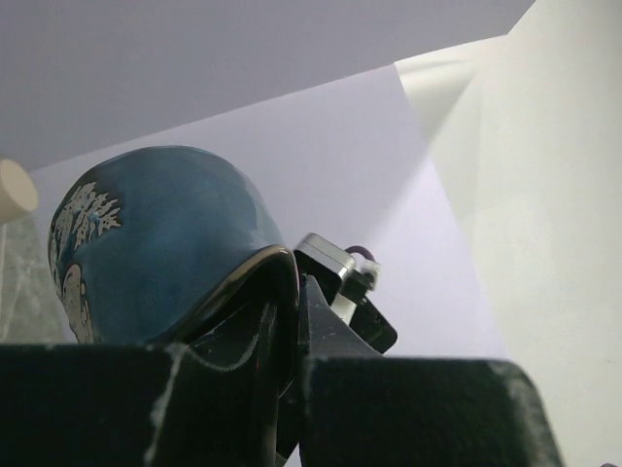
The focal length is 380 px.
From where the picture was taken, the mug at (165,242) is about 11.7 centimeters away.
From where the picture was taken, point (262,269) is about 12.0 centimeters away.
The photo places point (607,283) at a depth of 98.0 centimeters.
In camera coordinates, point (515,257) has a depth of 96.6 centimeters.
